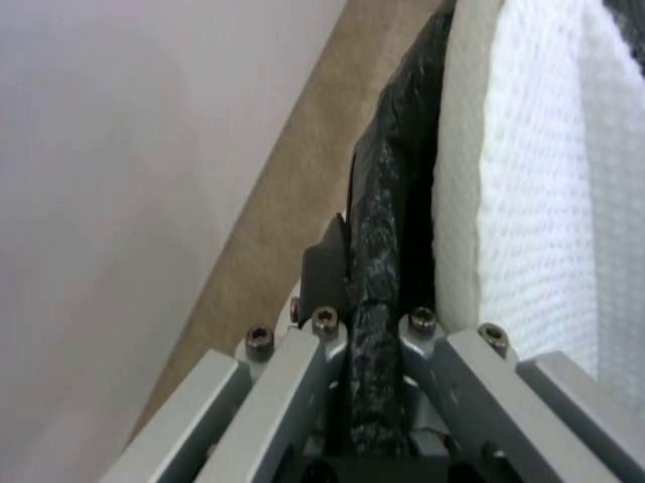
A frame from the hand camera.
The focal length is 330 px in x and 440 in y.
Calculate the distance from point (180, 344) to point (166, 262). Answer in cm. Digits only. 10.6
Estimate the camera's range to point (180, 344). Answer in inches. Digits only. 20.3
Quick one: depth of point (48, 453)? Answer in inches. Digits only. 14.9
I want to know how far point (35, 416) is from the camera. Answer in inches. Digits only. 14.0
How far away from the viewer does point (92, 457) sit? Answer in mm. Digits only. 431
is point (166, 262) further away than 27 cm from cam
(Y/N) Y
